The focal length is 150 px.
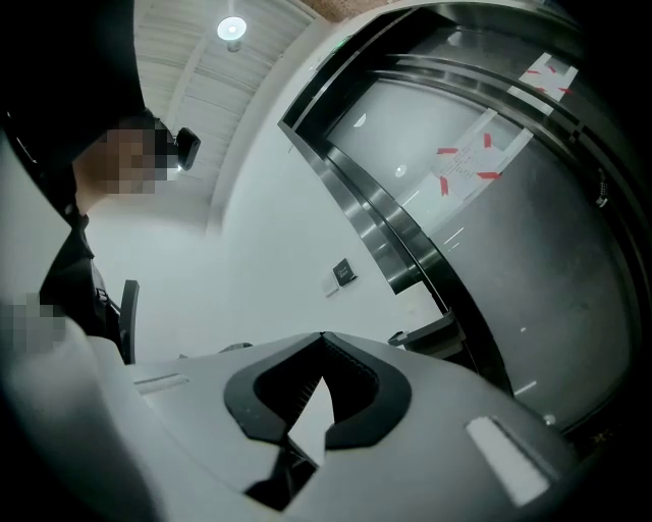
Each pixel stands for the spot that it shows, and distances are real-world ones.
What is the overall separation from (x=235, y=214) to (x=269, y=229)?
1786 mm

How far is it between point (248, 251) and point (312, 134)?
137.9 centimetres

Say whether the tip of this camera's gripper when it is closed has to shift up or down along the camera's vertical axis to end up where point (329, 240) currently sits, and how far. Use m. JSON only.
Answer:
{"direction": "up", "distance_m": 0.143}

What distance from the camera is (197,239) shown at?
3.353 metres

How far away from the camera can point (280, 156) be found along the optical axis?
1.366 m

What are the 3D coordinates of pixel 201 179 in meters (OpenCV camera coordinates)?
(-3.743, -2.376, 3.576)

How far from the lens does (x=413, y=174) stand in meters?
0.628

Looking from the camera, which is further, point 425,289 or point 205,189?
point 205,189

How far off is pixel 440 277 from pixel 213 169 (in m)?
5.493

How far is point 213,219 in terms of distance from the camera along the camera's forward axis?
3884 millimetres

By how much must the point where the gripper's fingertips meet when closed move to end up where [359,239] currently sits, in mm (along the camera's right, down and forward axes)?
(142, -133, 502)

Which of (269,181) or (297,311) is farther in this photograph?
(269,181)

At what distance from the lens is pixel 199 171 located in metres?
3.393

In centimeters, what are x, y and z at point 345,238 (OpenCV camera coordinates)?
(8.7, -9.1, 65.9)

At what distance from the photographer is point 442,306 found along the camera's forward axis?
49.5cm

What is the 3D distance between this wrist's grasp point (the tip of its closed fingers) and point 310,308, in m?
0.705

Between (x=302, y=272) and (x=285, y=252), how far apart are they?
244 millimetres

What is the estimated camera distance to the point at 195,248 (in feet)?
10.521

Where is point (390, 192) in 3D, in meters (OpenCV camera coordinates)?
(0.329, -0.338, 0.710)

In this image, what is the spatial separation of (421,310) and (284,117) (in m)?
2.131

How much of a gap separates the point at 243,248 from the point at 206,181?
3.900m

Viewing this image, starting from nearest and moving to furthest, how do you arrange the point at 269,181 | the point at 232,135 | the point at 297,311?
the point at 297,311 → the point at 269,181 → the point at 232,135

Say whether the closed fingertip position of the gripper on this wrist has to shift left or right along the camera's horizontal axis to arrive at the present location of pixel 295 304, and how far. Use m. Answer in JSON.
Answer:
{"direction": "left", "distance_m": 0.168}

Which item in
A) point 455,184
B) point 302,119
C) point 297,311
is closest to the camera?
point 455,184

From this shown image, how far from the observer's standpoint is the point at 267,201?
1403 mm

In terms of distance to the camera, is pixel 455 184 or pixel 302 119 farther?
pixel 302 119

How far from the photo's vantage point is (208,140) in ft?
9.551
